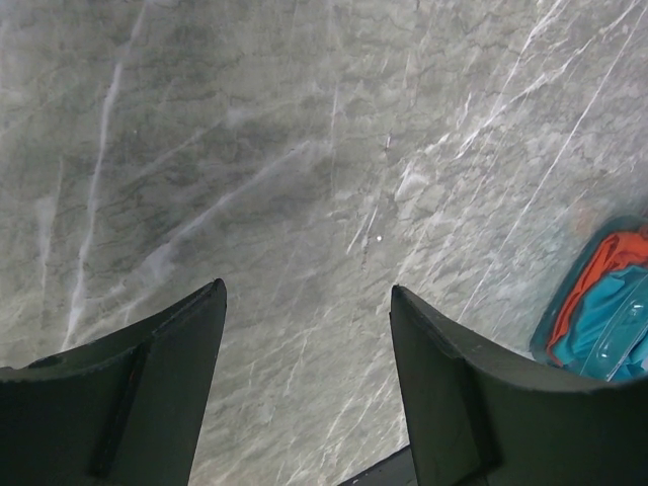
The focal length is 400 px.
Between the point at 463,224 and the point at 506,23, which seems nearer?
the point at 506,23

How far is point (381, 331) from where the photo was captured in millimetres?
276

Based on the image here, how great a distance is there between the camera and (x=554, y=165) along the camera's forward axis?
30.4 cm

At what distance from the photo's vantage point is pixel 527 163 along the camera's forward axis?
28.0cm

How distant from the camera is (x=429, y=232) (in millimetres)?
254

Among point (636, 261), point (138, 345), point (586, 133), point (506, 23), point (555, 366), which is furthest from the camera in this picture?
point (555, 366)

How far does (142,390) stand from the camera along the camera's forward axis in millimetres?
83

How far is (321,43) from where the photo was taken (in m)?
0.157

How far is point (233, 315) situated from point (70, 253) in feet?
0.259

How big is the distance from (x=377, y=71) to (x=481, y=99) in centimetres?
8.0

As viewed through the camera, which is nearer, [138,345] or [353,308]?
[138,345]

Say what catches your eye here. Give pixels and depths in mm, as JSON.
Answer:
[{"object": "basket", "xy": [597, 315], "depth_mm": 454}]

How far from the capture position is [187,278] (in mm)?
173

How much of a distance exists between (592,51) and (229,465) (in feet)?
1.186

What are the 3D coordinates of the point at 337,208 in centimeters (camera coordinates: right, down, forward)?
(0.8, -1.9, 20.2)

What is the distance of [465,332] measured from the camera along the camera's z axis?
0.322 ft

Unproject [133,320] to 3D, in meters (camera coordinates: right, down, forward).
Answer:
(-0.081, 0.032, 0.168)

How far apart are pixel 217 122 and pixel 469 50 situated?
0.450 feet
